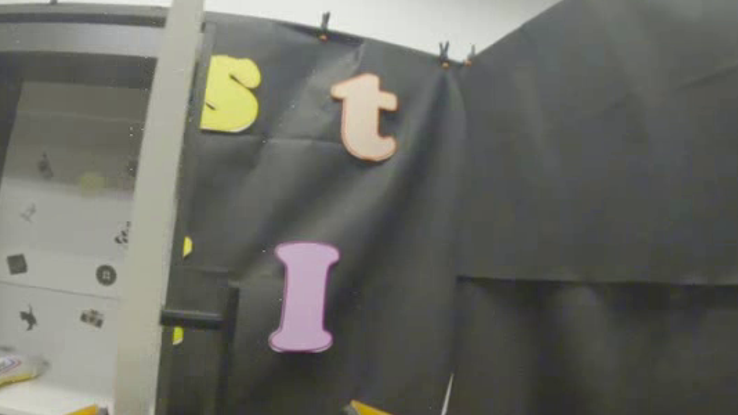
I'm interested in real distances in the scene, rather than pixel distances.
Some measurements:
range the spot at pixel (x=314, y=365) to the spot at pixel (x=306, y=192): 47.6 centimeters
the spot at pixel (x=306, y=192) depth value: 104.2 centimeters
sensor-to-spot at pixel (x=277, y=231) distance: 101.6 centimeters
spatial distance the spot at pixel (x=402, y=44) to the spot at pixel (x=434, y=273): 76.1 centimeters
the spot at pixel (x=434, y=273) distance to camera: 110.1 centimeters
